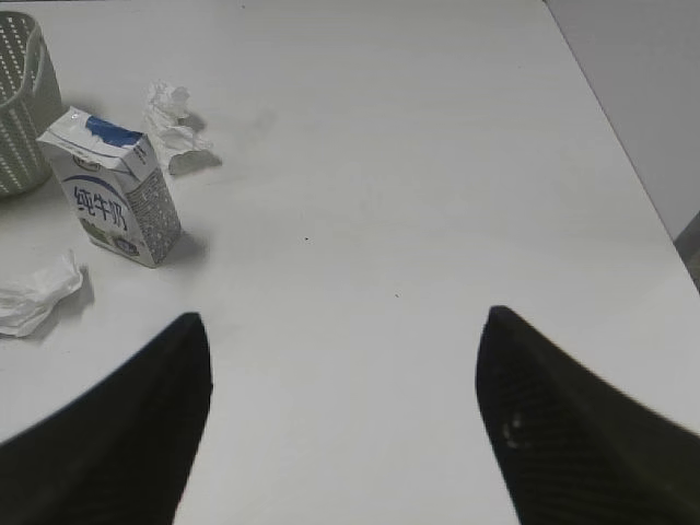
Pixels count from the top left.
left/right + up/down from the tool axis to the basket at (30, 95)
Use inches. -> left 9.8in; up 0.0in
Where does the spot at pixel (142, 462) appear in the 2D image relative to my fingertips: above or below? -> below
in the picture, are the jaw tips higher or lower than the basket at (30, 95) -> lower
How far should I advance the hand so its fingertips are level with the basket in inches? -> approximately 13.9in
